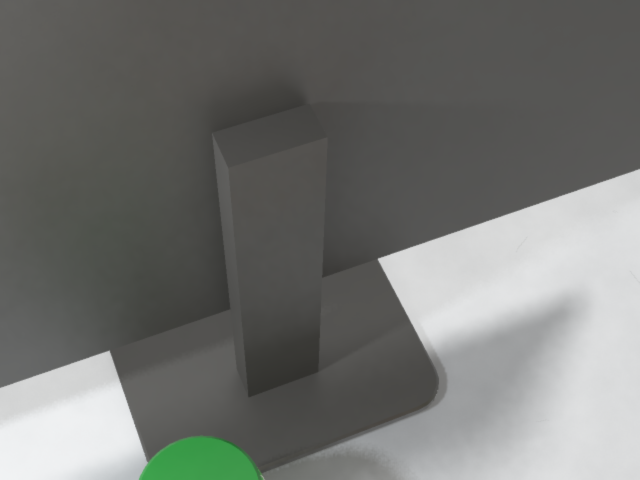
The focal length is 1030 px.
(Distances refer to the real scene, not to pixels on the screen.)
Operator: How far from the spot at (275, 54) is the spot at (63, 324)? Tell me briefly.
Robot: About 0.228 m, straight-line.
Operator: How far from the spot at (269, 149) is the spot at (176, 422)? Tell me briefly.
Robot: About 0.281 m, straight-line.
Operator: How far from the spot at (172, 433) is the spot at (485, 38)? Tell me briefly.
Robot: About 0.356 m, straight-line.
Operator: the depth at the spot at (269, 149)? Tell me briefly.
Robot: Around 0.532 m.
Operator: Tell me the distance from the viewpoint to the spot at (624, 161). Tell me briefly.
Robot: Approximately 0.746 m.
